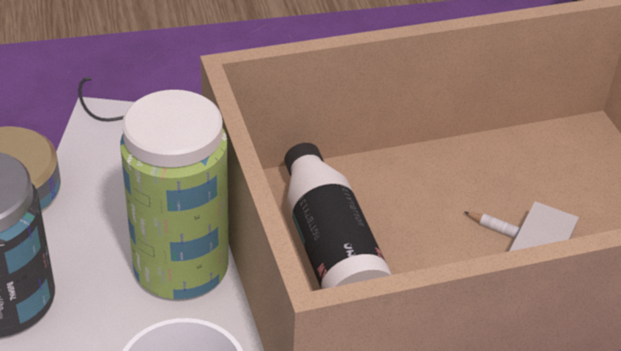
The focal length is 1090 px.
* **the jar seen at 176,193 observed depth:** 0.725 metres.
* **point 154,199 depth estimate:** 0.731 metres.
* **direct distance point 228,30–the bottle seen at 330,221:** 0.326 metres.
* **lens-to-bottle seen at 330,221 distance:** 0.798 metres.
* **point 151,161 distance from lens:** 0.712 metres.
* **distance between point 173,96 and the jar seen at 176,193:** 0.069 metres.
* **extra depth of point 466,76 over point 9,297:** 0.161 metres.
